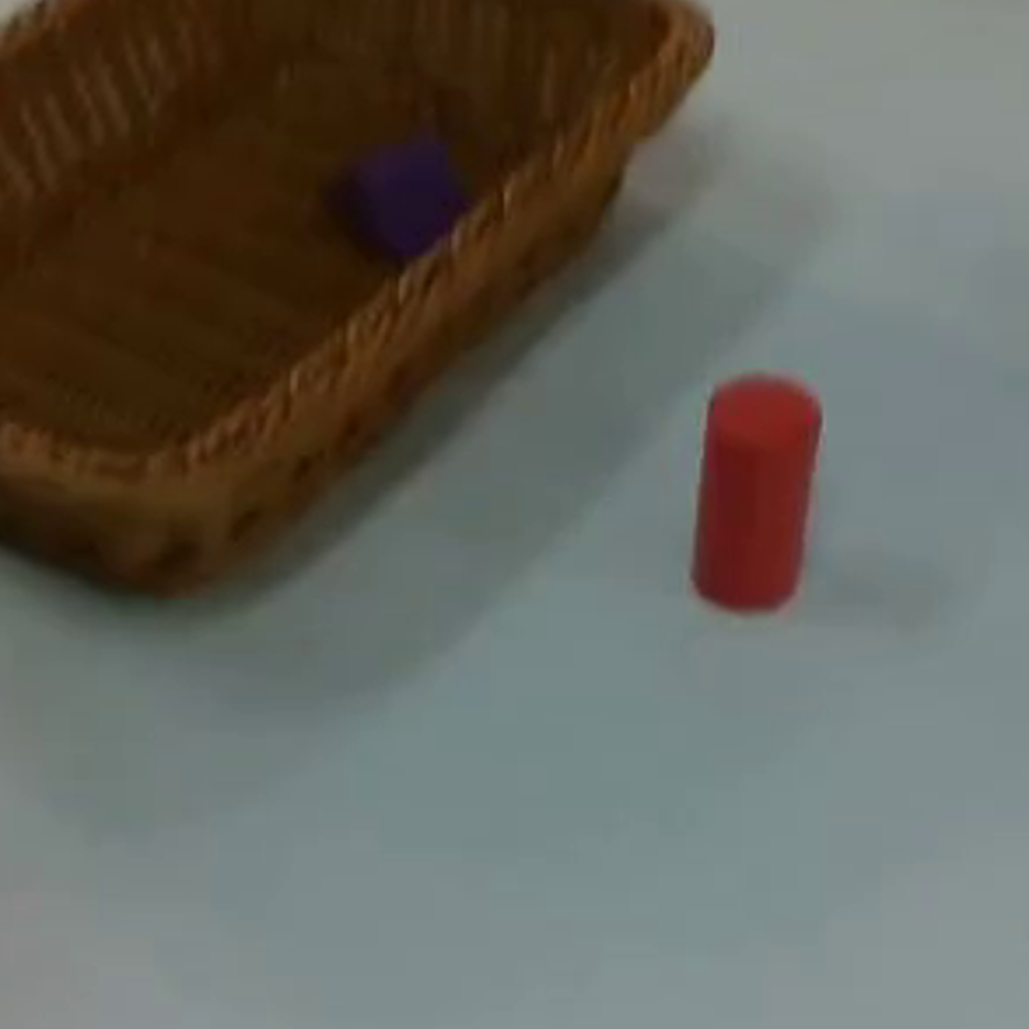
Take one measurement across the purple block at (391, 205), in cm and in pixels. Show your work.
Physical size ~ 3.8 cm
Edge pixels: (350, 226), (457, 173)
Size in pixels = sqrt((457 - 350)**2 + (226 - 173)**2) = 119 px
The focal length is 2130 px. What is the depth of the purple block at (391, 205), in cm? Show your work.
Distance from the camera = focal length * physical size / size in pixels = 2130 * 3.8 / 119 = 68.0 cm
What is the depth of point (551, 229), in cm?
65.0
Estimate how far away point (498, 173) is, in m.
0.72
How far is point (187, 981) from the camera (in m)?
0.50
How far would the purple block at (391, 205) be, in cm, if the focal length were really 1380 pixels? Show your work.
Distance from the camera = focal length * physical size / size in pixels = 1380 * 3.8 / 119 = 44.1 cm
